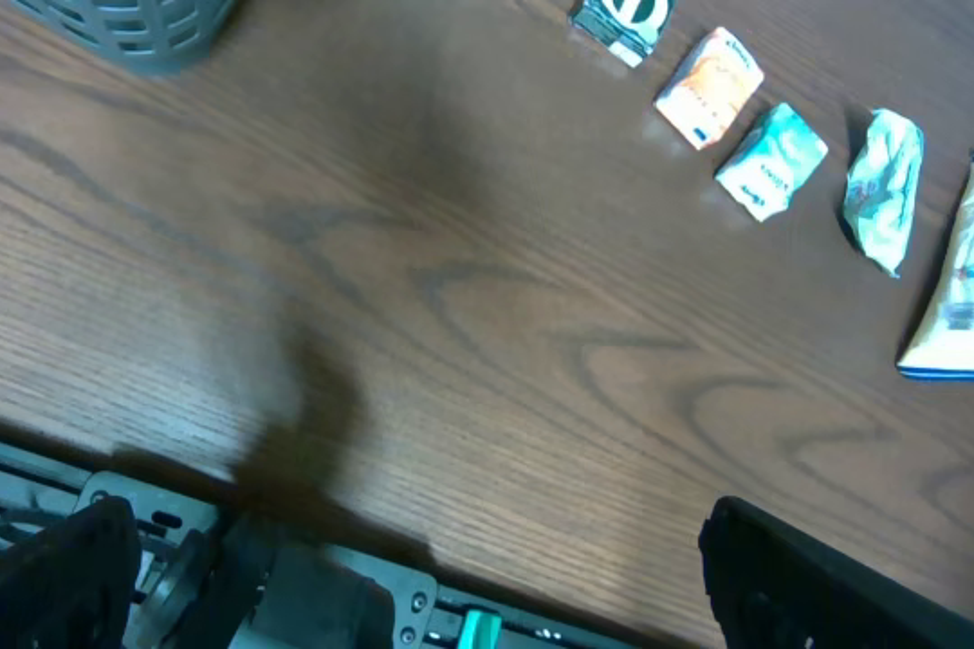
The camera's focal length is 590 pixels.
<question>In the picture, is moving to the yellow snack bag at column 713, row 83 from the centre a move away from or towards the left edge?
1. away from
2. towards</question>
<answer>1</answer>
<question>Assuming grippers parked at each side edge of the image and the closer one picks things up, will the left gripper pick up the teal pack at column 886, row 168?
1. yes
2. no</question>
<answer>2</answer>
